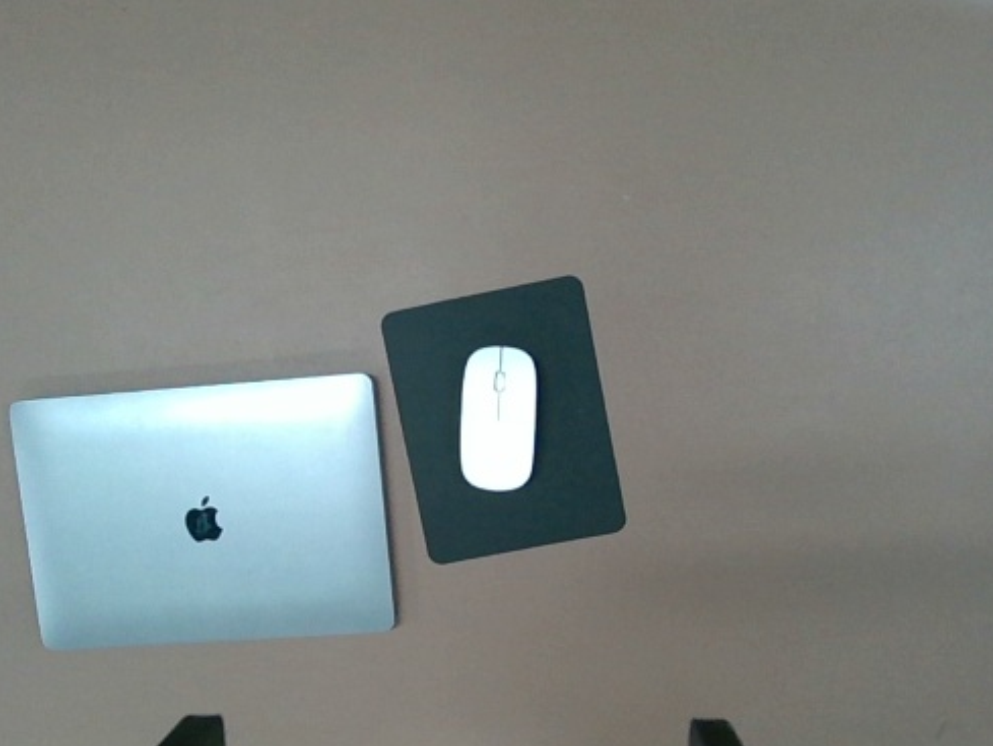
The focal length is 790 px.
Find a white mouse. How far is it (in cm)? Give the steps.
Location: (496, 411)
Edge pixels: (494, 491), (501, 346)
Apparent span = √((501 - 494)² + (491 - 346)²) = 145 px
Actual span ≈ 11.4 cm
Depth = focal length · actual span / apparent span = 790 · 11.4 / 145 = 62.1 cm
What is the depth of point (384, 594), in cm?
64.9
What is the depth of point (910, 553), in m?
0.64
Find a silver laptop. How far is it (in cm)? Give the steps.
Location: (204, 513)
Edge pixels: (27, 529), (381, 501)
Apparent span = √((381 - 27)² + (529 - 501)²) = 355 px
Actual span ≈ 30.2 cm
Depth = focal length · actual span / apparent span = 790 · 30.2 / 355 = 67.2 cm
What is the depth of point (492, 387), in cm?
61.5
